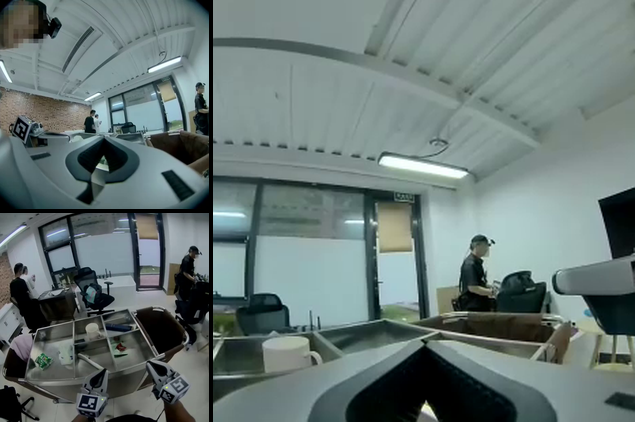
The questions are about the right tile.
Query: How far is the cup located at <285, 354> from where the picture was taken?
Result: 0.8 feet
Query: Quick one: depth of point <543, 292>?
Result: 5.0 feet
Query: For the log: distance between point <318, 129> and the cup located at <285, 354>?
Result: 8.4 feet
Query: I'd like to know the distance between point <383, 94> and point <563, 142>.
Result: 7.4 feet
Query: Point <563, 142> — depth?
Result: 7.7 feet
Query: camera to point <296, 105> distance pls
Result: 6.1 feet
